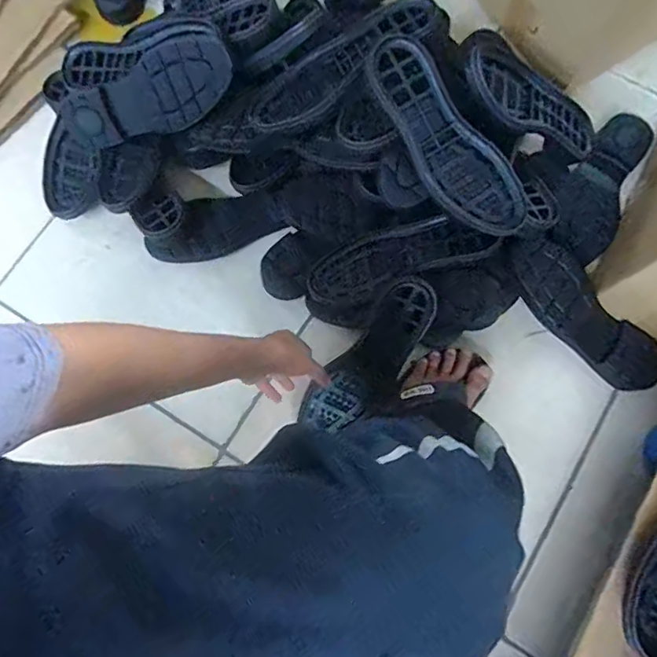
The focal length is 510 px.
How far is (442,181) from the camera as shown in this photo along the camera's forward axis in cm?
59.5

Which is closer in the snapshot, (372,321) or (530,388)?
(372,321)

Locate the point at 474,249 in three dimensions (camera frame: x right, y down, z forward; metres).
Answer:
(0.185, -0.100, 0.651)

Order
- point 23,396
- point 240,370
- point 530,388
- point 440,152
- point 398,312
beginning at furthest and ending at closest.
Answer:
point 530,388
point 398,312
point 440,152
point 240,370
point 23,396

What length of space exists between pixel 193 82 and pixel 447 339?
45.0 cm

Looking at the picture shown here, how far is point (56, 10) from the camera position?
0.795m

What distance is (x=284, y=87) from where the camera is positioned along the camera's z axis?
24.98 inches

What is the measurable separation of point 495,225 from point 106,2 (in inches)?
29.99

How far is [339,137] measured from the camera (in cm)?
62.0

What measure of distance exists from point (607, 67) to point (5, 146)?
37.44 inches

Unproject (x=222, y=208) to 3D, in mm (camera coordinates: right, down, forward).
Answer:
(-144, -162, 695)

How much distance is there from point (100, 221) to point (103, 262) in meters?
0.060

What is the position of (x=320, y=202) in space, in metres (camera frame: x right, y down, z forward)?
(-0.011, -0.168, 0.682)

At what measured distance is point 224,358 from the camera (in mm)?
465

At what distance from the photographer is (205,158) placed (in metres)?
0.741

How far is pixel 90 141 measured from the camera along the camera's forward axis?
2.340 ft

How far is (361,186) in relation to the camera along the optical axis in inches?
25.79

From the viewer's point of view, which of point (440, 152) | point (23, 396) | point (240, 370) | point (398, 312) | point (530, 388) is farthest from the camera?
point (530, 388)

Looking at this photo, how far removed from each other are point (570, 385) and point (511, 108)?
0.375m

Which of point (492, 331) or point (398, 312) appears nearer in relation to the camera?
point (398, 312)

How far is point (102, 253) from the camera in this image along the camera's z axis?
74.8 cm

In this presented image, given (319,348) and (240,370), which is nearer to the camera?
(240,370)

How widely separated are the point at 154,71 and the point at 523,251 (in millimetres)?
516
